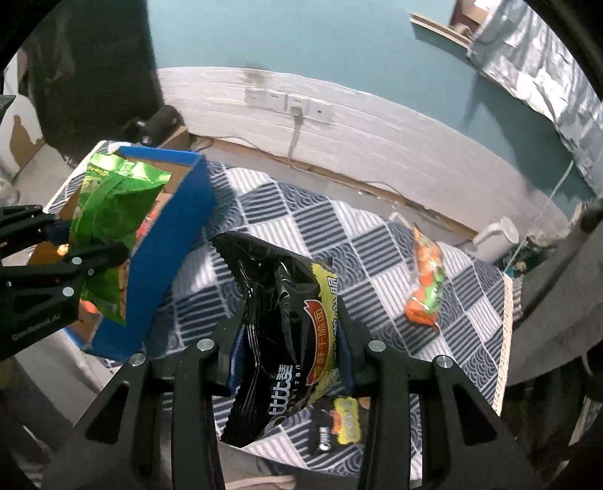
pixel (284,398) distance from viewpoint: 80 mm
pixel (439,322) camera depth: 318 mm
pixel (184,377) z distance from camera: 58 mm
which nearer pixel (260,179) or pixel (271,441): pixel (271,441)
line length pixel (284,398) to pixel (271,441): 214 mm
